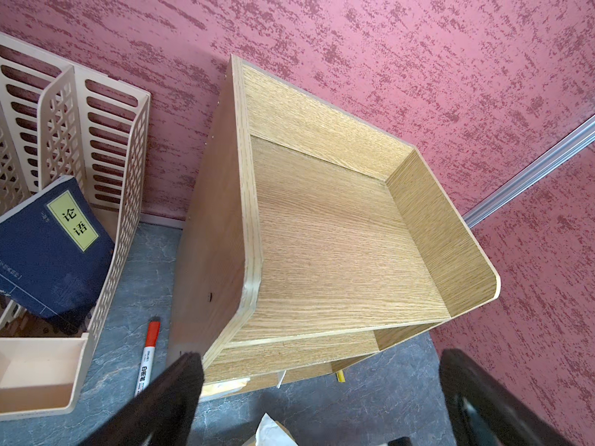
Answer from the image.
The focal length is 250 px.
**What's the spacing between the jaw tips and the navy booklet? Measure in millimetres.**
roughly 421 millimeters

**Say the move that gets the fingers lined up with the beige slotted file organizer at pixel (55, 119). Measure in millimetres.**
left 325 millimeters, up 54 millimeters

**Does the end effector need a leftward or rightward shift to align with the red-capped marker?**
left

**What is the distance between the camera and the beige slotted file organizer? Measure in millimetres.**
roughly 305 millimeters

